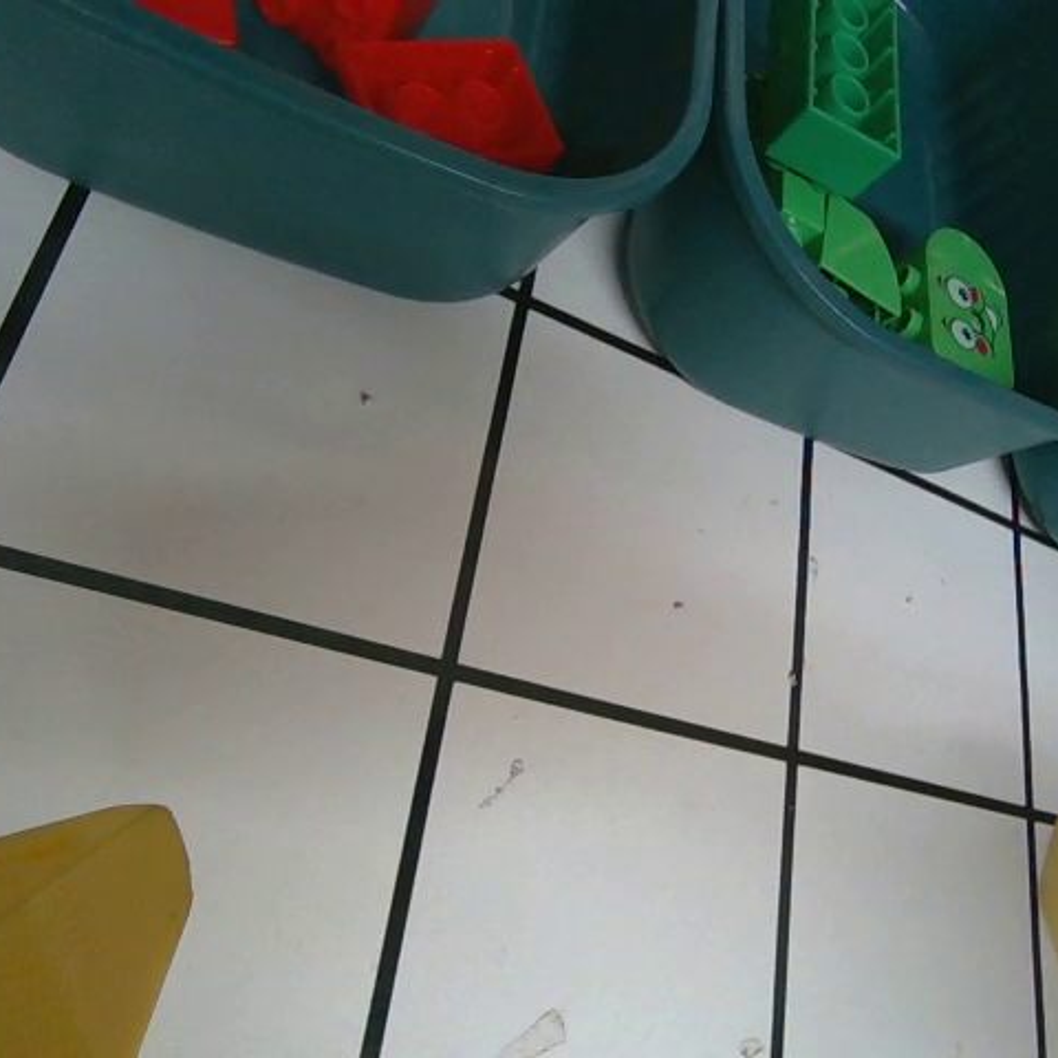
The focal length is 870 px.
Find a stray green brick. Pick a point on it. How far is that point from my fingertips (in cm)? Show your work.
Where the fingertips would meet: at (615, 851), depth ≈ 9.4 cm
Stray green brick: at (829, 111), depth ≈ 23.1 cm
Ahead = object depth - fingertip depth = 23.1 - 9.4 = 13.7 cm
Right of the fingertips ≈ 5.9 cm
Down from the fingertips ≈ -14.7 cm
Total distance = √(ahead² + right² + down²) = √(13.7² + 5.9² + (-14.7)²) = 20.9 cm
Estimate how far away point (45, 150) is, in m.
0.167
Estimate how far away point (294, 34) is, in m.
0.211
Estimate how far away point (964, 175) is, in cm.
33.6
